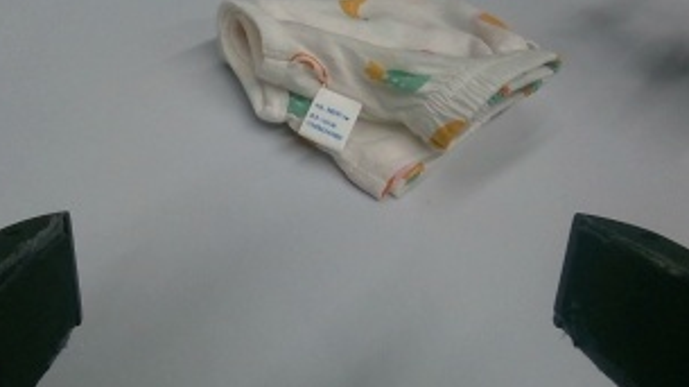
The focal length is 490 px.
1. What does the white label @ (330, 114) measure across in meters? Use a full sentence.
The breadth of the white label @ (330, 114) is about 0.020 m.
